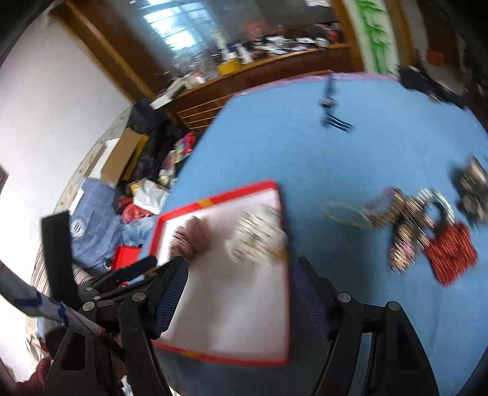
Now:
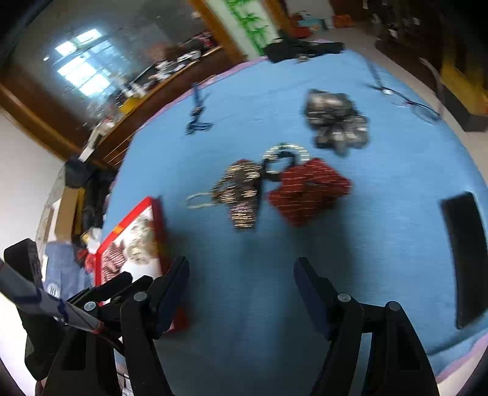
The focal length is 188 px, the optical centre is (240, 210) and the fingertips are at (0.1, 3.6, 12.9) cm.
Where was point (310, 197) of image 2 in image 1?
[458, 263]
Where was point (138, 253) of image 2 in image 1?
[251, 254]
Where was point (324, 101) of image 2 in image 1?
[477, 172]
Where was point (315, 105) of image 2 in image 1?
[472, 171]
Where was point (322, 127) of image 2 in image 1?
[470, 195]
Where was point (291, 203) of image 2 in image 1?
[447, 263]
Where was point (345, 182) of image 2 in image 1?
[476, 259]
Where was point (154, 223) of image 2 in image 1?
[281, 221]
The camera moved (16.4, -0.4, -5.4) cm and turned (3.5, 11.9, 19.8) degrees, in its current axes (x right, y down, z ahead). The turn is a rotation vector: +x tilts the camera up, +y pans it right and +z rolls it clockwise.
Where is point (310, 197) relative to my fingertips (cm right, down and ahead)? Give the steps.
Match in image 1: (458, 263)
Lens distortion: too large to triangulate
Depth: about 19.9 cm
Right of the camera: about 7.7 cm
Down from the camera: about -1.4 cm
Offset = (right, down, depth) - fingertips = (7.7, -1.4, 19.9) - (0.1, 3.6, 12.9) = (7.6, -5.0, 7.0) cm
Between the fingers? no
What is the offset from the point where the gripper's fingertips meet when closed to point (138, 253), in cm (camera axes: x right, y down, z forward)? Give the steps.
Match in image 1: (251, 254)
Lens distortion: too large to triangulate
Depth: about 29.5 cm
Right of the camera: about -18.3 cm
Down from the camera: about 7.8 cm
Offset = (right, down, depth) - fingertips = (-18.3, 7.8, 29.5) - (0.1, 3.6, 12.9) = (-18.4, 4.2, 16.6) cm
Between the fingers? no
